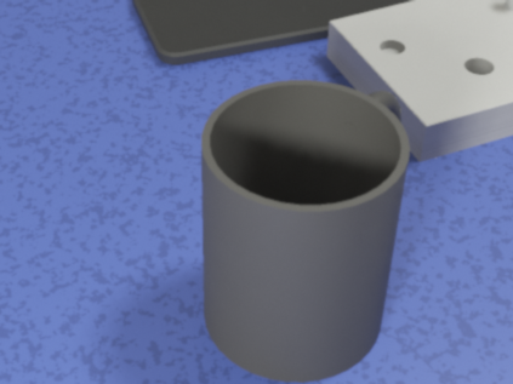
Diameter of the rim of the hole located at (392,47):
1.3 cm
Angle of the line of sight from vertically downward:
48°
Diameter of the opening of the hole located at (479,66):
1.5 cm
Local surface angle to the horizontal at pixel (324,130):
90°
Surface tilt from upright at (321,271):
0°
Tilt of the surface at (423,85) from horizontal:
0°
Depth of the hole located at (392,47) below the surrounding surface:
0.5 cm
